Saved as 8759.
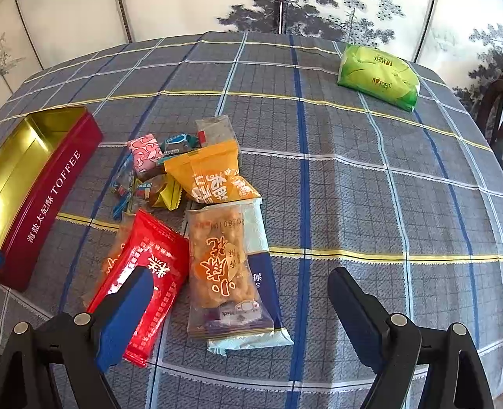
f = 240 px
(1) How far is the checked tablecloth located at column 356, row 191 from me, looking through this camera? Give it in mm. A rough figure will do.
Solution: The checked tablecloth located at column 356, row 191 sits about 230 mm away.
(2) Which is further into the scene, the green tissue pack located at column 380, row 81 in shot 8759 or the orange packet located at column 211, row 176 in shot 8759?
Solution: The green tissue pack is the farther one.
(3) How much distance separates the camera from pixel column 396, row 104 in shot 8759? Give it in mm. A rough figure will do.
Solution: Its depth is about 312 mm.
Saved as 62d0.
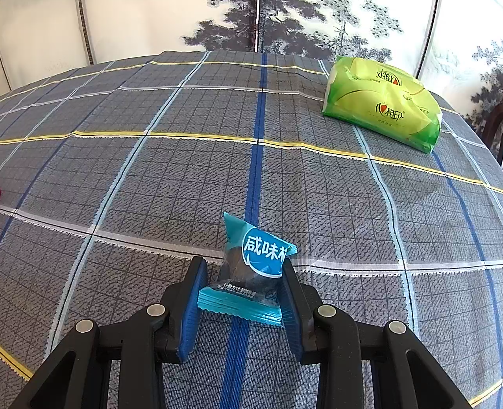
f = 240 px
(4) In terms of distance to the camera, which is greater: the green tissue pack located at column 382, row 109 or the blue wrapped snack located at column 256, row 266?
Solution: The green tissue pack sits farther back.
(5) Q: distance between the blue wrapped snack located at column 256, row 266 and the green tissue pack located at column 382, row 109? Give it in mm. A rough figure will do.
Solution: It comes to 203 mm.
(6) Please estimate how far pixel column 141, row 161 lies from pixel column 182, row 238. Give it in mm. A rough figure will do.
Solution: Best guess: 85 mm.
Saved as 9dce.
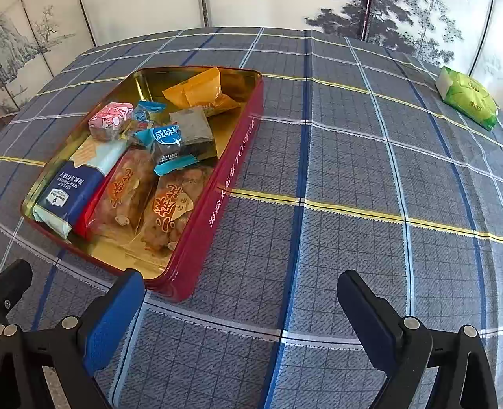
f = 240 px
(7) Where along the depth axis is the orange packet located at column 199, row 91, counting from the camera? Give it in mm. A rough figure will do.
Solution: About 239 mm.
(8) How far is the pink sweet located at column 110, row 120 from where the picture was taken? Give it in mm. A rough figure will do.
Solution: Roughly 196 mm from the viewpoint.
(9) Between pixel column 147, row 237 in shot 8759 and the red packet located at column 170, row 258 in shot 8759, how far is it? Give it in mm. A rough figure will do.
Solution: Just about 23 mm.
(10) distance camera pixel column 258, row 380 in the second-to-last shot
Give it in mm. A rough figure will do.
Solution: It's roughly 92 mm from the lens.
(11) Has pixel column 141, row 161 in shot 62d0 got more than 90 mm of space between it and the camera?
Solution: yes
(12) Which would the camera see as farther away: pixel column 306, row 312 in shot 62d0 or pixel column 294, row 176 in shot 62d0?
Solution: Probably pixel column 294, row 176 in shot 62d0.
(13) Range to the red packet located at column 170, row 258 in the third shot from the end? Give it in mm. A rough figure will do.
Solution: Its depth is about 170 mm.
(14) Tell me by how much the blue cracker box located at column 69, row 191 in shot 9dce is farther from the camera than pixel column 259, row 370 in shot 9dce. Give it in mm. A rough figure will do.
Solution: Depth difference is 43 mm.
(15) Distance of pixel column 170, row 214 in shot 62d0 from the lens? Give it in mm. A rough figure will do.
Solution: Around 150 mm.
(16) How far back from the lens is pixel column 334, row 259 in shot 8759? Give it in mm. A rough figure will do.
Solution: Approximately 191 mm.
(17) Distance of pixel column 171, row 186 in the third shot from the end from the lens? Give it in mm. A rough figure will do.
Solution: Around 206 mm.
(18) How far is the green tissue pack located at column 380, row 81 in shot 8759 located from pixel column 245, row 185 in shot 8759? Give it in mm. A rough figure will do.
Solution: 279 mm or so.
